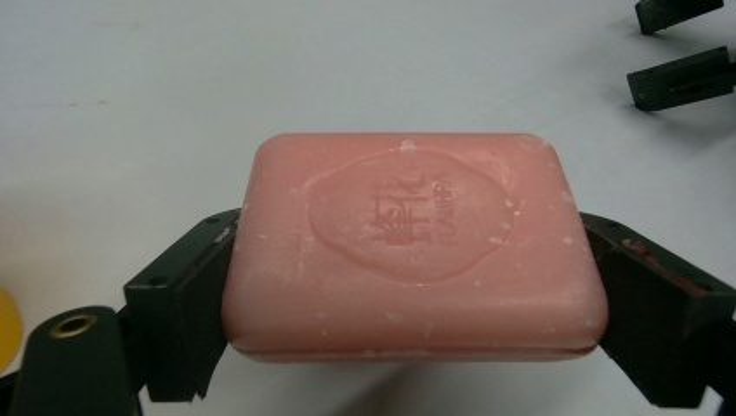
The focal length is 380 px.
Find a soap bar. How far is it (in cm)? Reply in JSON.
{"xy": [412, 257], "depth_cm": 6.8}
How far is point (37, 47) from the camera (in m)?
0.220
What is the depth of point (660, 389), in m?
0.065
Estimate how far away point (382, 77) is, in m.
0.217
